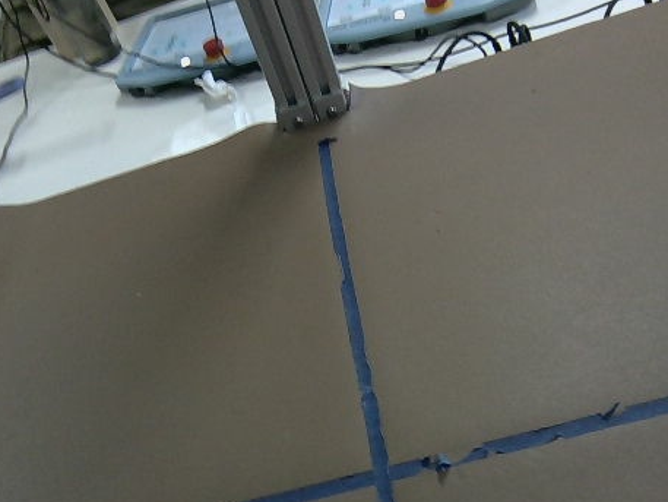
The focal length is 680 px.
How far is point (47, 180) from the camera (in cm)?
92.7
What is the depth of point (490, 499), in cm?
35.9
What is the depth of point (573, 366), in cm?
39.7
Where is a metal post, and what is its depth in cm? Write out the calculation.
Pixel: (291, 56)
Endpoints: (258, 59), (324, 36)
Span in pixels = √((324 − 258)² + (59 − 36)²) = 70 px
True span ≈ 6.0 cm
Depth = focal length × true span ÷ span in pixels = 680 × 6.0 ÷ 70 = 58.3 cm
